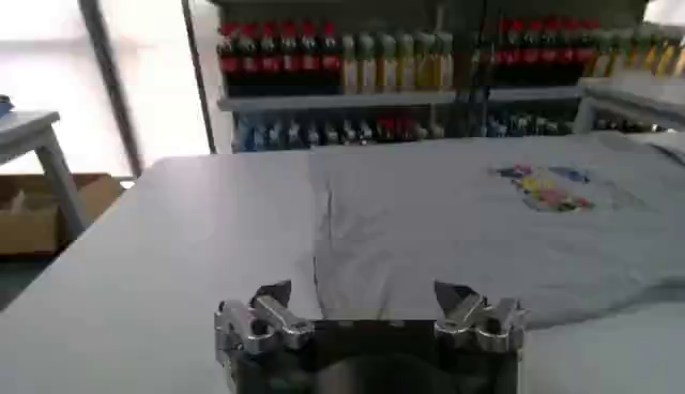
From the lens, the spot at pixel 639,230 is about 38.0 centimeters away.
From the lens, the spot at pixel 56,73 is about 176.1 centimeters away.
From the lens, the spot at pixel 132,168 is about 197.5 centimeters away.
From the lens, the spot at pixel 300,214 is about 42.5 centimeters away.
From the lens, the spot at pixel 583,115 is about 124.5 centimeters away.
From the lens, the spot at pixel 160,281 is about 32.2 centimeters away.
